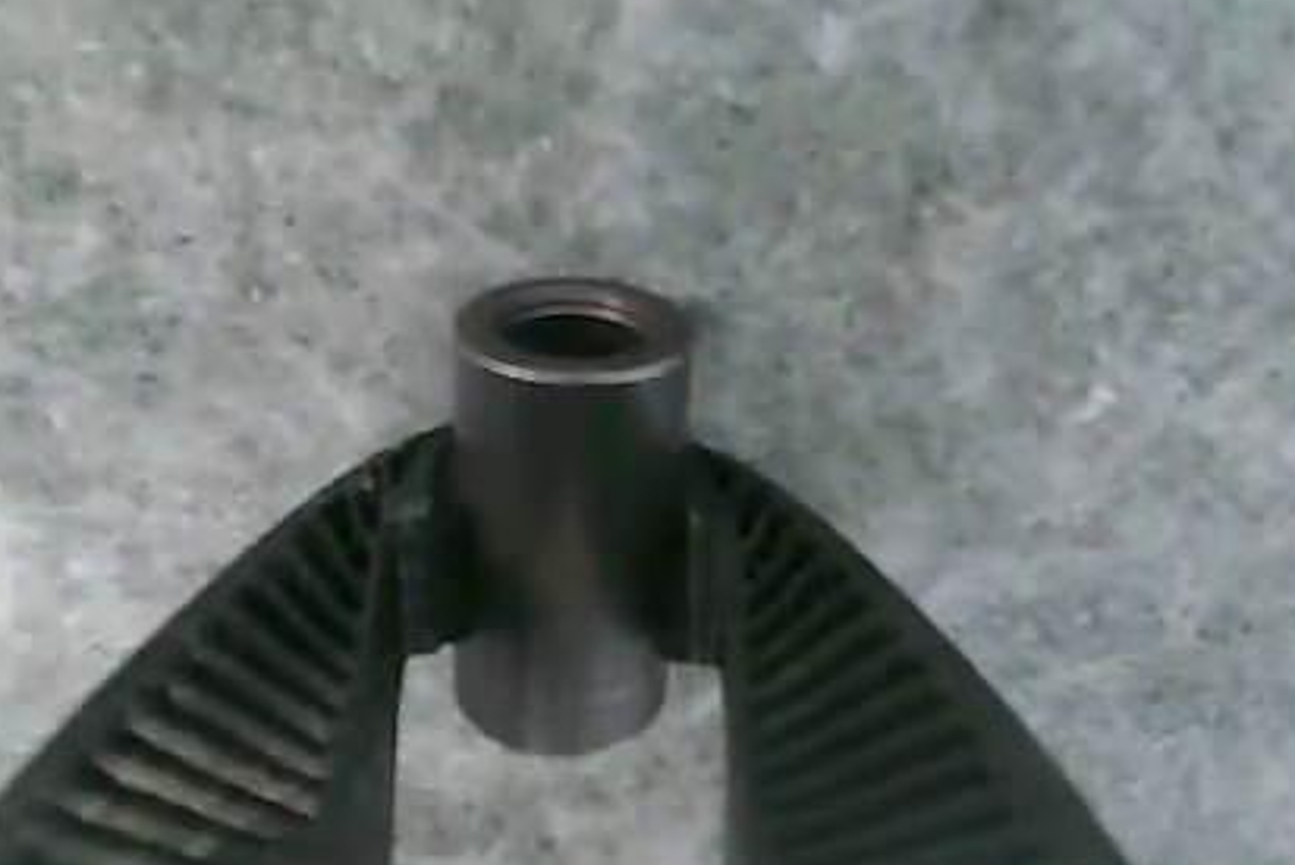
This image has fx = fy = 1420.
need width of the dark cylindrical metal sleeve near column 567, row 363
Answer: 1.7 centimetres, roughly.
